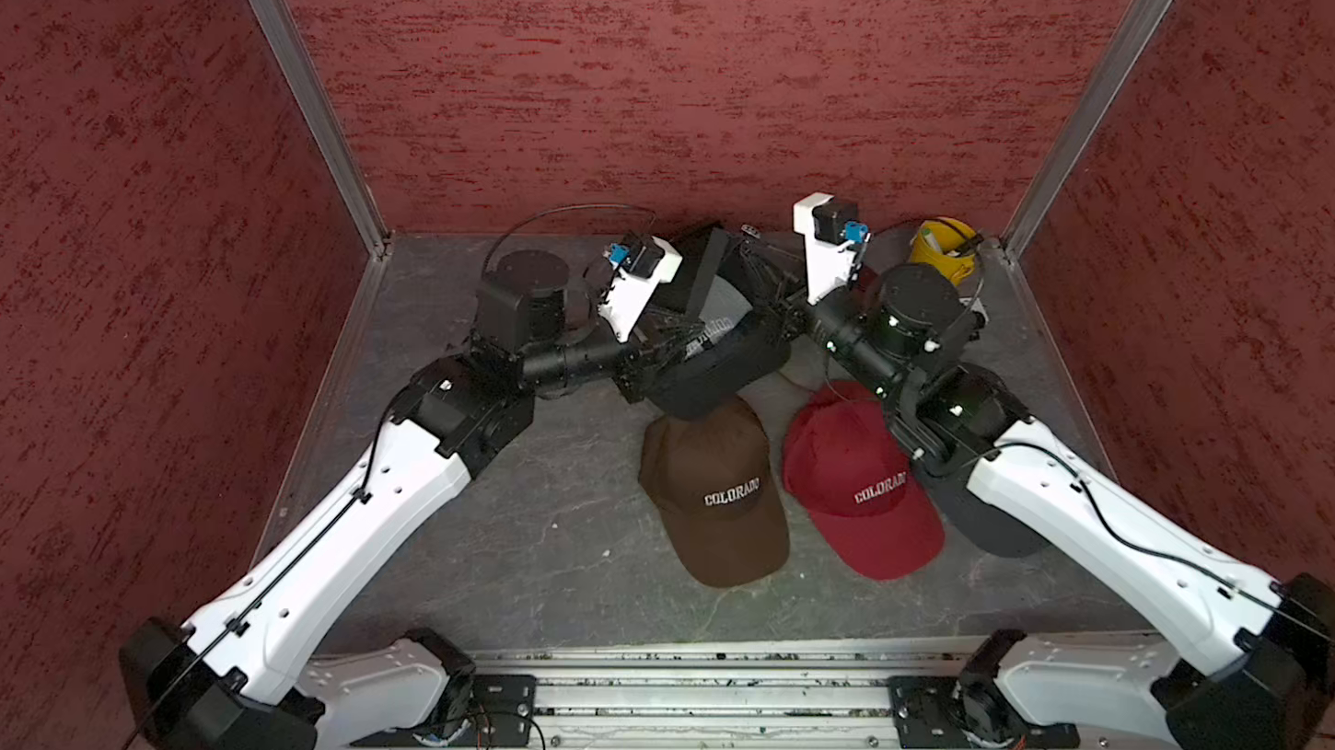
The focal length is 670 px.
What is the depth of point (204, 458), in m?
0.813
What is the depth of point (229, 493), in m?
0.849
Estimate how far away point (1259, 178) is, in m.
0.762
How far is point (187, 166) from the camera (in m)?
0.778
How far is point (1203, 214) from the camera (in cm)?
83.8
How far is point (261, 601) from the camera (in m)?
0.409
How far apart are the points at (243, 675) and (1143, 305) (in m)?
1.093
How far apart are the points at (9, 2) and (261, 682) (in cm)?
60.4
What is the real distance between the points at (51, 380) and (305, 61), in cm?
56.9
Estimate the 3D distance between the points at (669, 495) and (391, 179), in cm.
74.3
